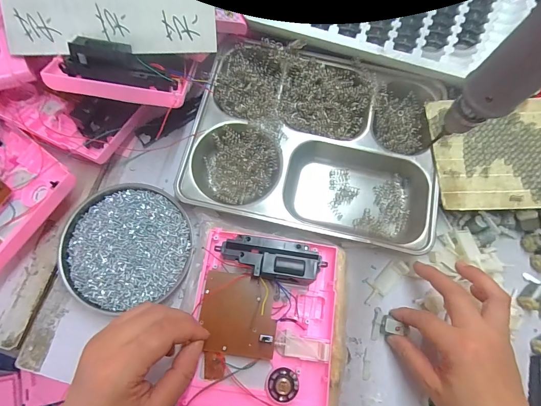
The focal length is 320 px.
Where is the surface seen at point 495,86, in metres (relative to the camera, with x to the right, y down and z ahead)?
(0.131, -0.068, 0.189)

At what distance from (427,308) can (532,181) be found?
0.178 m

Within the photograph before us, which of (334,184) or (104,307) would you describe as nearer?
(104,307)

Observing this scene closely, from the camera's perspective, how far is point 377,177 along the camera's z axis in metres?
0.395

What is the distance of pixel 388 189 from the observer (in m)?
0.389

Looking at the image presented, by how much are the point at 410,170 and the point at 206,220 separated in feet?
0.802

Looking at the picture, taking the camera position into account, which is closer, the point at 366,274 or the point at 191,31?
the point at 191,31

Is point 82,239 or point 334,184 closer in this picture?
point 82,239

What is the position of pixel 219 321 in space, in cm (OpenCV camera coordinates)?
(-4.9, 11.3, 30.9)

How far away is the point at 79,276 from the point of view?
1.094 feet

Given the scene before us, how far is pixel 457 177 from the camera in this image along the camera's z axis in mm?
357

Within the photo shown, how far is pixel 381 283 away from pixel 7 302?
0.395 m

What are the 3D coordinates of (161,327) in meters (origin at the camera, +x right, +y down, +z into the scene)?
(-0.082, 0.094, 0.244)

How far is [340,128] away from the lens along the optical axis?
387mm

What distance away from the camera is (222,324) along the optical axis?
308 millimetres

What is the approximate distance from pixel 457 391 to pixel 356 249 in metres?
0.154

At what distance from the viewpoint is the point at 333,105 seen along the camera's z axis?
0.385 m

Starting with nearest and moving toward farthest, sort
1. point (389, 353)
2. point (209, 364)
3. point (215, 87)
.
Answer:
point (209, 364)
point (389, 353)
point (215, 87)

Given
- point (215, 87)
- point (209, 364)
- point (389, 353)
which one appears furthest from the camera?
point (215, 87)

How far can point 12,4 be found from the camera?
0.318 metres

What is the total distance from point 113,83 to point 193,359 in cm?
26.6

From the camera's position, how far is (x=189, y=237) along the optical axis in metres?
0.347

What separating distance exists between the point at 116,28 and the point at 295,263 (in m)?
0.290
